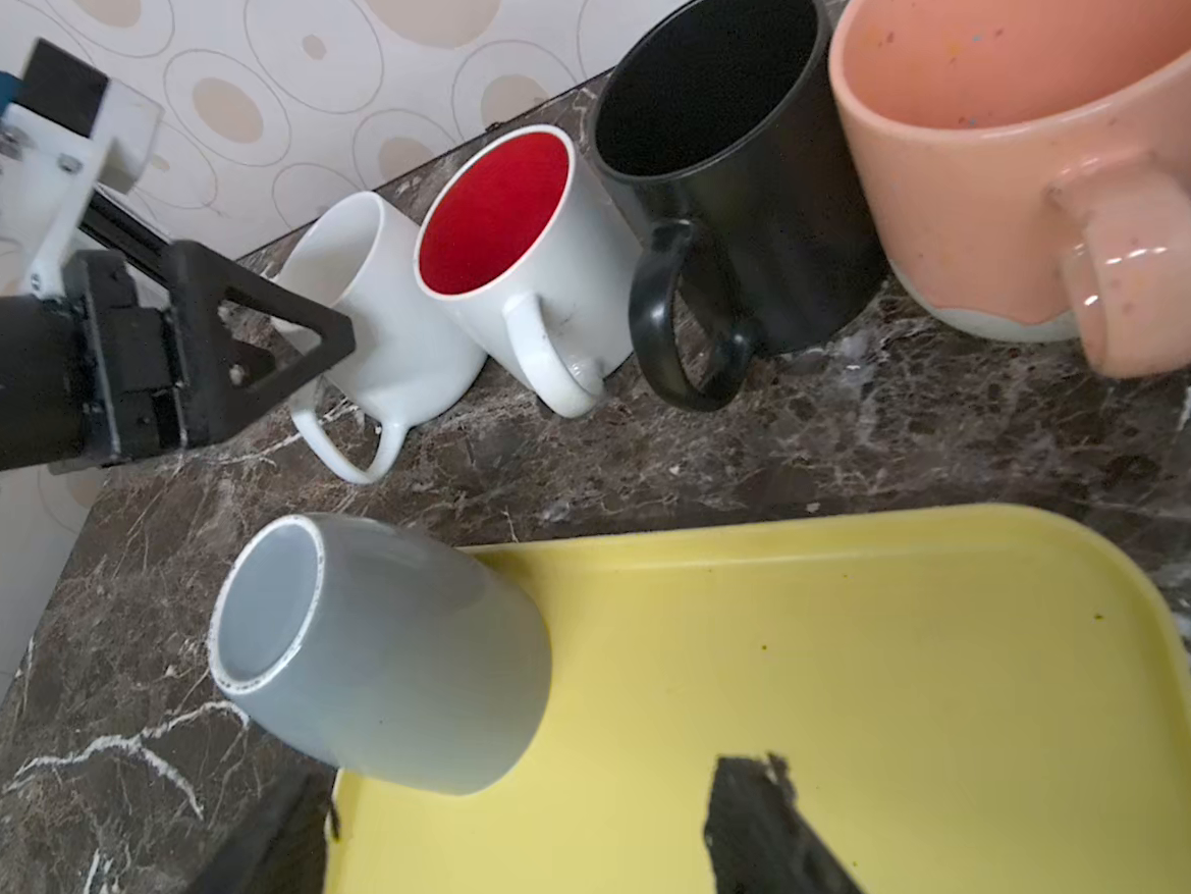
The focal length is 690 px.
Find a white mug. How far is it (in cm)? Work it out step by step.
Position in the image: (408, 373)
Opposite edges: (287, 261), (439, 413)
Span in pixels = sqrt((439 - 287)**2 + (413 - 261)**2) = 215 px
True span ~ 11.2 cm
Depth = focal length * true span / span in pixels = 690 * 11.2 / 215 = 35.9 cm
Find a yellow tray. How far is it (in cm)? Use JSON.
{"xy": [951, 653], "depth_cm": 18.8}
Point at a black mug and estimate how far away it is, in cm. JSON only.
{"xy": [747, 187], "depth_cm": 20.4}
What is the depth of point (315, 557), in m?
0.211
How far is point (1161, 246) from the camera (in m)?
0.130
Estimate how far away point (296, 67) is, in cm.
52.6
